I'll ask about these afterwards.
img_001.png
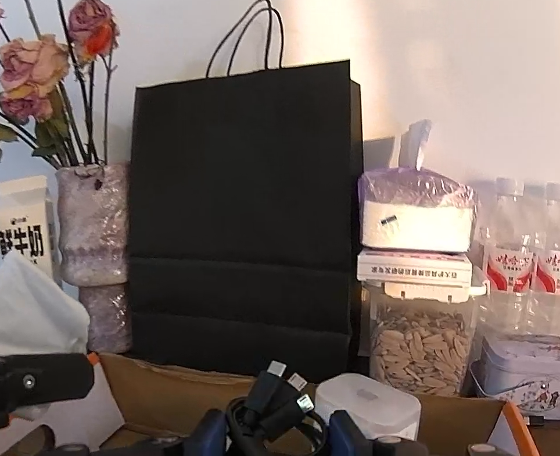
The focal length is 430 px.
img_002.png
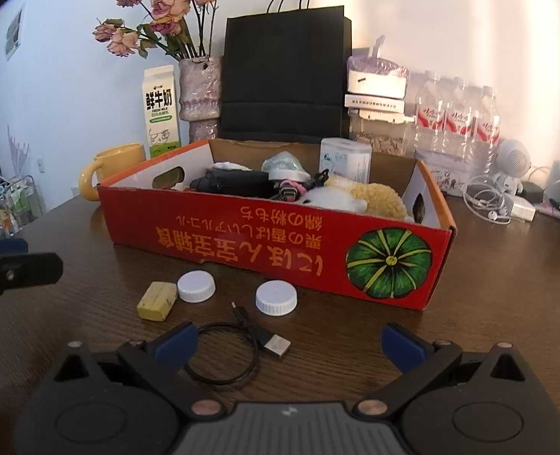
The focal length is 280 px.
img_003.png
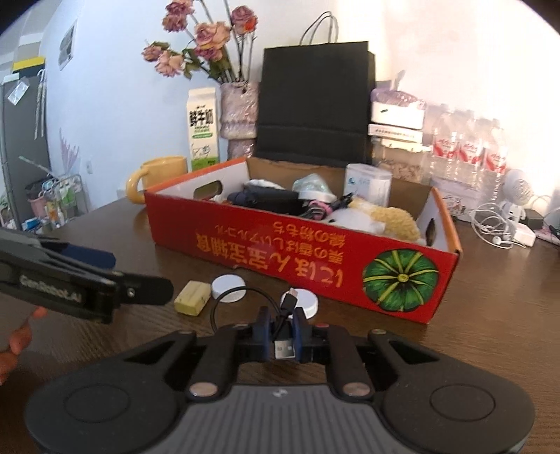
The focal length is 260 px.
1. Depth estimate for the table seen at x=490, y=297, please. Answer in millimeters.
221
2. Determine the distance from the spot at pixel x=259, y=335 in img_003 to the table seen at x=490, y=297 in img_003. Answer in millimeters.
276
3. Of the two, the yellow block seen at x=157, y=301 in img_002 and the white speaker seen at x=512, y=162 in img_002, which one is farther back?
white speaker
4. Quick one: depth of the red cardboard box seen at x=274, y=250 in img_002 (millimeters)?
212
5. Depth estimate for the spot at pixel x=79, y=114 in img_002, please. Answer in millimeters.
889
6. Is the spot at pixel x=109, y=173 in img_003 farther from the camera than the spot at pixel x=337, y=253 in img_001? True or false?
true
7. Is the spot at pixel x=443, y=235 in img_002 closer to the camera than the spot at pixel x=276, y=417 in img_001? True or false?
false
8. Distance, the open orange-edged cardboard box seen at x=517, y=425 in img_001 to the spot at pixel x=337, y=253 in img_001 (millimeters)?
229
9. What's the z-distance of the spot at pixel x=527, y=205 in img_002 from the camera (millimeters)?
368
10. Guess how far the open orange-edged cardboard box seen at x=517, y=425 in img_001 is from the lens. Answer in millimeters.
219
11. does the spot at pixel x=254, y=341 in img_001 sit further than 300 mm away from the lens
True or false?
true
